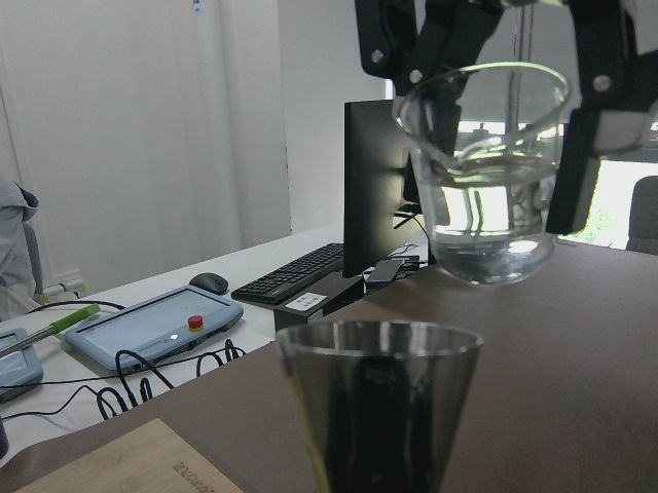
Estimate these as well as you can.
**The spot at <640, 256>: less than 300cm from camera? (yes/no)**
Yes

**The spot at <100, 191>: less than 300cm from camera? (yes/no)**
Yes

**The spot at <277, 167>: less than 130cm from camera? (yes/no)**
No

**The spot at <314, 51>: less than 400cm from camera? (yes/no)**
Yes

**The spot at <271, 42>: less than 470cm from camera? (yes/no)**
Yes

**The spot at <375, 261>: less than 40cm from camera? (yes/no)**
No

